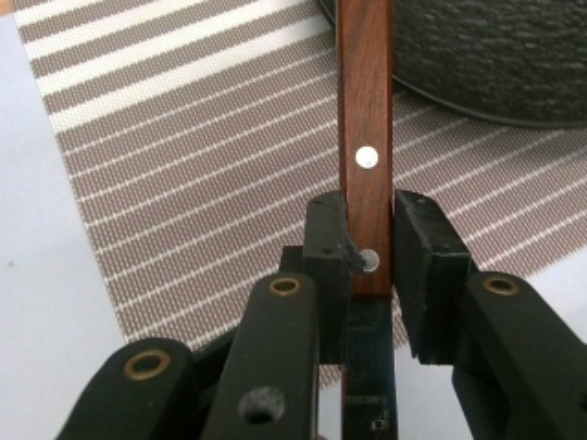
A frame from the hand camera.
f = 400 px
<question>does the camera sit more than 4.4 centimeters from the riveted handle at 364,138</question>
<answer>Yes</answer>
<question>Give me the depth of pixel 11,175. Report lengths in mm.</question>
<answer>187 millimeters</answer>
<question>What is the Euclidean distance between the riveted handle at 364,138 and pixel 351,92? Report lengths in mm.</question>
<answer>12 millimeters</answer>
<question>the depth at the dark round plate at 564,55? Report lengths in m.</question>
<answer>0.182 meters</answer>
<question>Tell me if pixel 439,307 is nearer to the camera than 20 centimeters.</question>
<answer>Yes</answer>
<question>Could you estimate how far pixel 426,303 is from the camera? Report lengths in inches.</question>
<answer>2.9 inches</answer>
